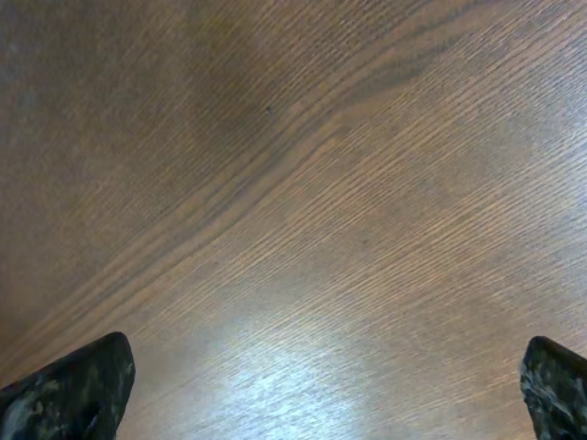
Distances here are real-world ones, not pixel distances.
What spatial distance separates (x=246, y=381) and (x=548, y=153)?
0.242 metres

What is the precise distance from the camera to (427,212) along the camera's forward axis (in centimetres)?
20.2

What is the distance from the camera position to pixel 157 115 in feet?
0.731

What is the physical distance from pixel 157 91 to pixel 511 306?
0.741ft

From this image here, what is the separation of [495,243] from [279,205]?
118 millimetres

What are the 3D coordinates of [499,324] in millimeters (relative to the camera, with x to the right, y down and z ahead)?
(118, 60, 217)

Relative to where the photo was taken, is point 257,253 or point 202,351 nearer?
point 257,253

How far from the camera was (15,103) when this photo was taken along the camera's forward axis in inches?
9.65

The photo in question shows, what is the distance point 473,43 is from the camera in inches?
6.54

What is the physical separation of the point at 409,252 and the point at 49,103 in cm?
22.2

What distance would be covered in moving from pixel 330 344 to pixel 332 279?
49 millimetres

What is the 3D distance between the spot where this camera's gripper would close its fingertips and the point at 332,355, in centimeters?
17.4

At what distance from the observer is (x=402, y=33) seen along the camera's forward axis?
0.567ft

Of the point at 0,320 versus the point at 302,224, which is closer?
the point at 302,224

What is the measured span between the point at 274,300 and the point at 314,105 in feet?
0.404

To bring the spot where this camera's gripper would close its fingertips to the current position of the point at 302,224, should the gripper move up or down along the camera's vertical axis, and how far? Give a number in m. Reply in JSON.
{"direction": "up", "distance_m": 0.032}

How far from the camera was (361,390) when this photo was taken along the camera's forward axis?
264mm

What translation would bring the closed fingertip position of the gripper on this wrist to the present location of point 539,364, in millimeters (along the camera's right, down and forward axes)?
(47, -2, -10)

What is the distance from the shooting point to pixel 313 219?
222mm

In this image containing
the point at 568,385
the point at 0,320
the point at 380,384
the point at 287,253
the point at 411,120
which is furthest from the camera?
the point at 0,320

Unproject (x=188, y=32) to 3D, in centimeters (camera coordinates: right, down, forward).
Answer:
(-5.1, -9.3, 20.0)

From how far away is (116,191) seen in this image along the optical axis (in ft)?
0.824

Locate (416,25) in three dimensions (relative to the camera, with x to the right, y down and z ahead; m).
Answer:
(0.054, -0.086, 0.170)

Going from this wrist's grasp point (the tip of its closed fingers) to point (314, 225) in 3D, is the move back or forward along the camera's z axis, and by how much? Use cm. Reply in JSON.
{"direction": "forward", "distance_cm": 12.9}

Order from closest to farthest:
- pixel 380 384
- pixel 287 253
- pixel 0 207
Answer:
pixel 287 253
pixel 380 384
pixel 0 207

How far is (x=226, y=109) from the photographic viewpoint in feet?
0.690

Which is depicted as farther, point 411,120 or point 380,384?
point 380,384
